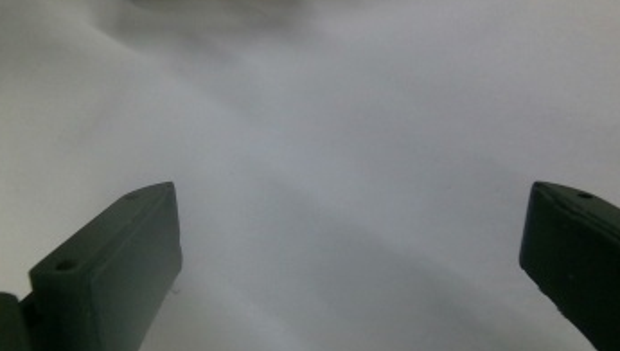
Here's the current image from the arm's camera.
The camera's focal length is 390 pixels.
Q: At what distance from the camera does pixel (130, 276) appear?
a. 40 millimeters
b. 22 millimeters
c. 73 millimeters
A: c. 73 millimeters
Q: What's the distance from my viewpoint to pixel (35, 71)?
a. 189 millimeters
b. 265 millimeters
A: a. 189 millimeters
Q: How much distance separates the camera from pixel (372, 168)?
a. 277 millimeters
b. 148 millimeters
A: b. 148 millimeters
